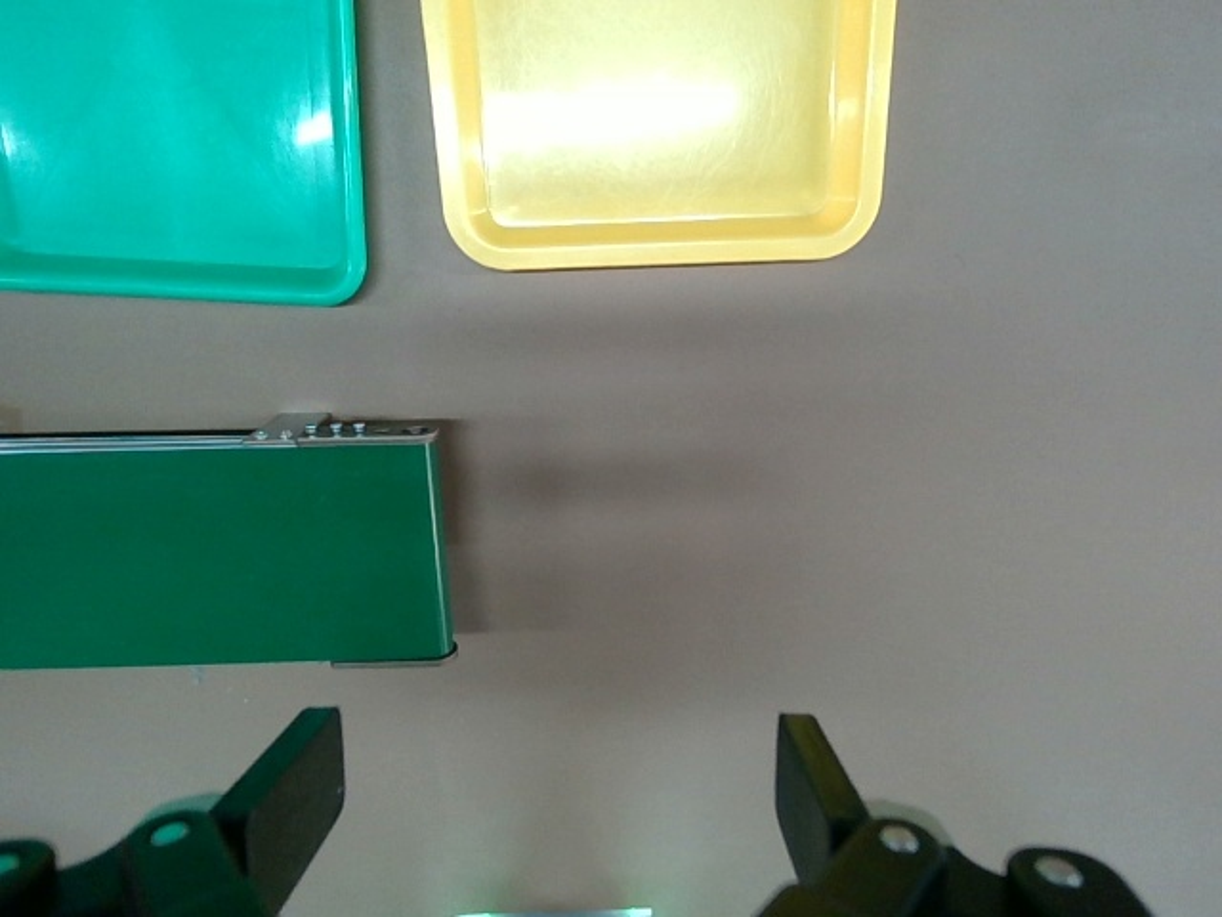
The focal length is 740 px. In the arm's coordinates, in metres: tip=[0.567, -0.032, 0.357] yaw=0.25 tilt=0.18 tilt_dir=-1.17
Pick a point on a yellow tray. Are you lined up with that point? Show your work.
Yellow tray: pixel (659, 132)
Where the gripper would land: (579, 396)
Error right in the picture ≈ 0.053 m
Error up in the picture ≈ 0.166 m
Picture right, in the arm's axes = (cos(yaw), sin(yaw)) = (cos(0.25), sin(0.25)) = (0.969, 0.247)
Picture up, in the arm's axes = (-sin(yaw), cos(yaw)) = (-0.247, 0.969)
Move = error right × picture right + error up × picture up = 0.053 × (0.969, 0.247) + 0.166 × (-0.247, 0.969) = (0.010, 0.174) m
Target = tip + move = (0.567, -0.032) + (0.010, 0.174) = (0.577, 0.142) m
Length of the move = √(0.010² + 0.174²) = 0.174 m
Lined up (within 0.02 m)? 0.174 ≥ 0.02, so no
